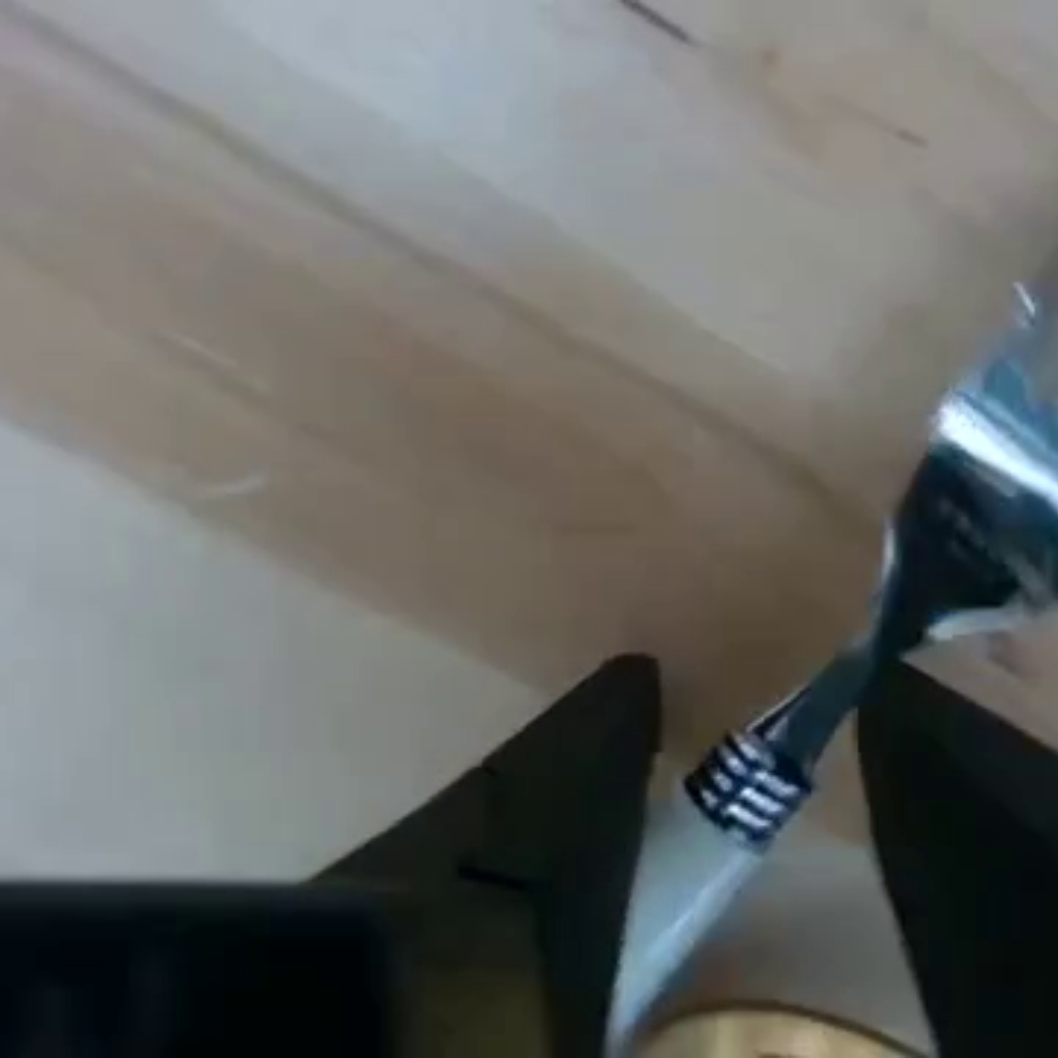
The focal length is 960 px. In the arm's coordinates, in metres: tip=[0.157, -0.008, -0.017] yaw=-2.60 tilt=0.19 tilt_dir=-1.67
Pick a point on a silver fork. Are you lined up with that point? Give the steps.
Silver fork: pixel (1044, 439)
Going straight down, the gripper lands at: (752, 693)
Gap right in the picture ≈ 0.024 m
Gap up in the picture ≈ 0.031 m
Picture right, in the arm's axes = (cos(yaw), sin(yaw)) = (cos(-2.60), sin(-2.60)) = (-0.857, -0.516)
Picture up, in the arm's axes = (-sin(yaw), cos(yaw)) = (0.516, -0.857)
Move = gap right × picture right + gap up × picture up = 0.024 × (-0.857, -0.516) + 0.031 × (0.516, -0.857) = (-0.005, -0.039) m
Target = tip + move = (0.157, -0.008) + (-0.005, -0.039) = (0.152, -0.047) m
Length of the move = √((-0.005)² + (-0.039)²) = 0.039 m
Lined up (within 0.02 m)? 0.039 ≥ 0.02, so no
